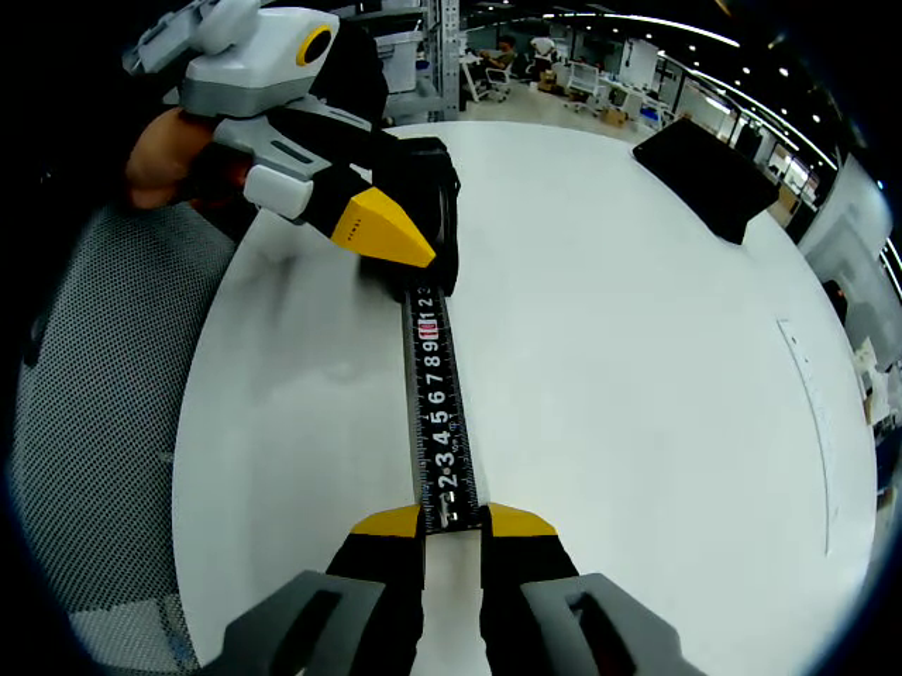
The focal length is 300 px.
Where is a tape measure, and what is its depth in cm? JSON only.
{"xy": [443, 458], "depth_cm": 11.3}
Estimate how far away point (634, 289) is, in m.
0.192
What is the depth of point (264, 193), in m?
0.107
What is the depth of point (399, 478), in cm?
13.5
